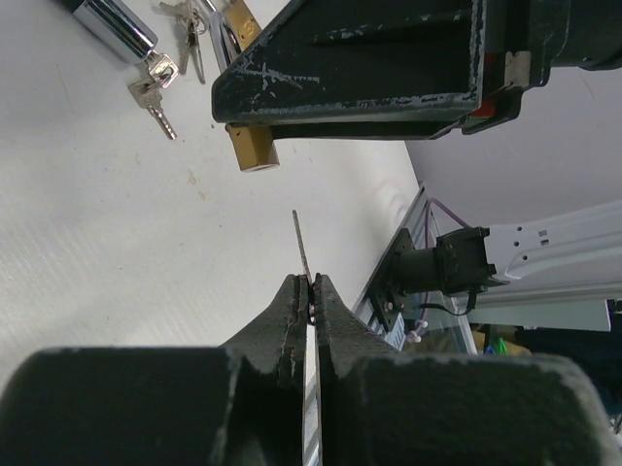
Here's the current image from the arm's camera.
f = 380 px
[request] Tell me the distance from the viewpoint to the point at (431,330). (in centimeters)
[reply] 65.8 centimeters or so.
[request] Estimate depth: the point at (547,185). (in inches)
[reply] The point at (547,185) sits about 28.1 inches away.
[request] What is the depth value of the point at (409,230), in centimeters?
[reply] Close to 66.1 centimeters.
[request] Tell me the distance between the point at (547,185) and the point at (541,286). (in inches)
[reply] ~8.7 inches
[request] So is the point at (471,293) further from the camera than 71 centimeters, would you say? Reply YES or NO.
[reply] NO
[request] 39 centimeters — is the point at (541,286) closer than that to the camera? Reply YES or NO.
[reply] NO
